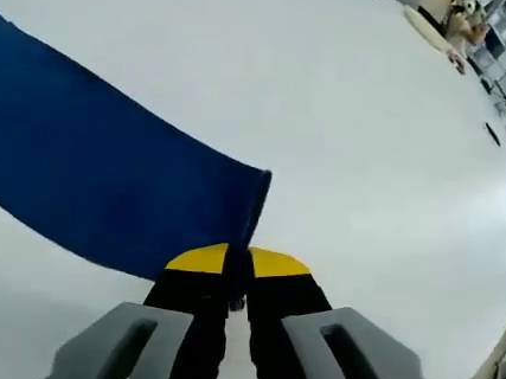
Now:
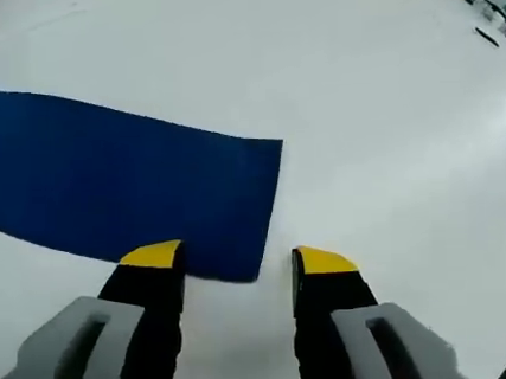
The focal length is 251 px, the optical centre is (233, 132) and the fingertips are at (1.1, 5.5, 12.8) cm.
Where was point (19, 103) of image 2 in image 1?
[33, 50]
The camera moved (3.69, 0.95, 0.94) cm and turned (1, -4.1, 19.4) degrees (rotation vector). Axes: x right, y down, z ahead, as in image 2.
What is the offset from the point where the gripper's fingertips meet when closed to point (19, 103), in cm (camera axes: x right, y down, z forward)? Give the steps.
Match in image 1: (33, 50)
Lens distortion: too large to triangulate
Depth by eye ≈ 16.5 cm
Right of the camera ≈ -19.4 cm
Down from the camera ≈ -2.6 cm
From the fingertips = (right, down, depth) - fingertips = (-19.4, -2.6, 16.5) - (1.1, 5.5, 12.8) = (-20.5, -8.1, 3.7) cm
Between the fingers? no
